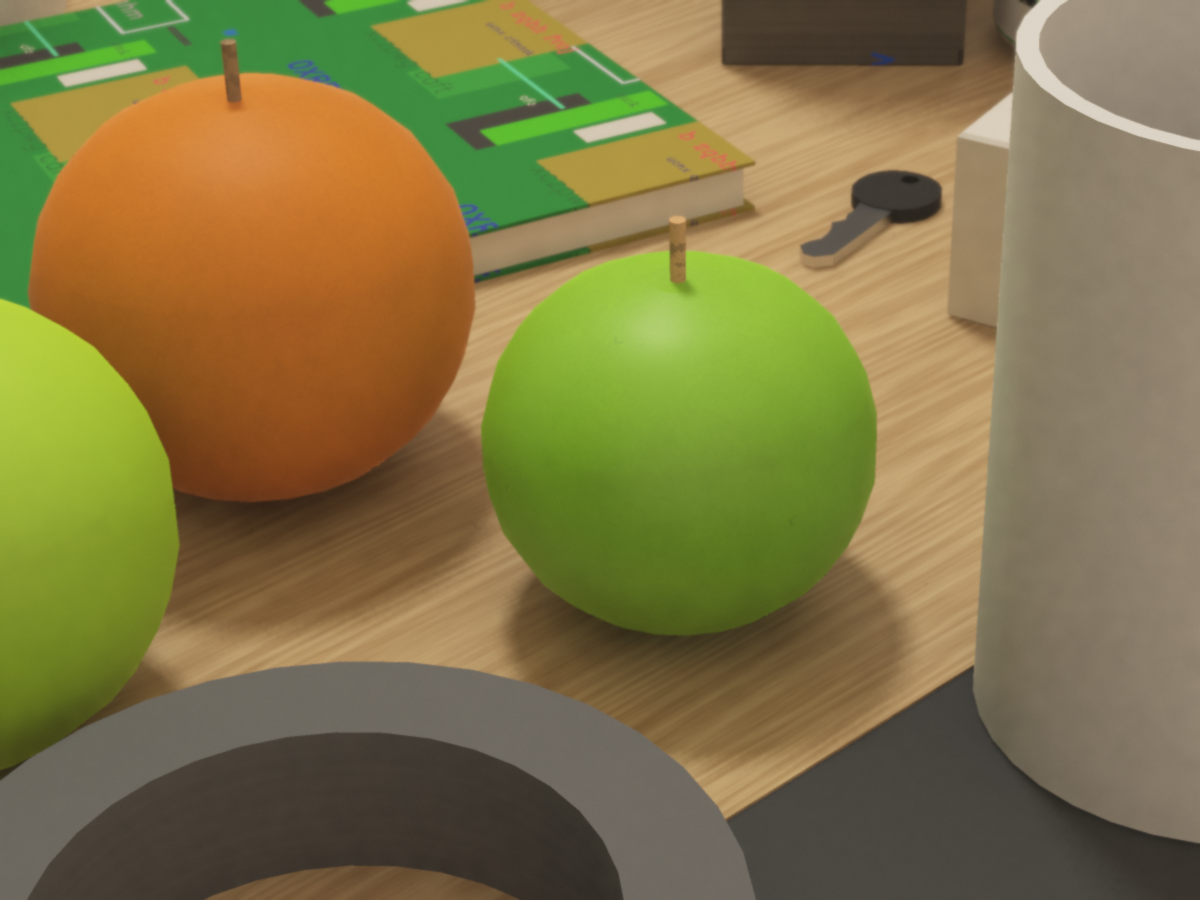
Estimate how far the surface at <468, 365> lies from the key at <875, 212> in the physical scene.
approximately 0.100 metres
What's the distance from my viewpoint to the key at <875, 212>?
approximately 0.524 metres
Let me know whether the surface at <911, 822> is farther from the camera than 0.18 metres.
yep
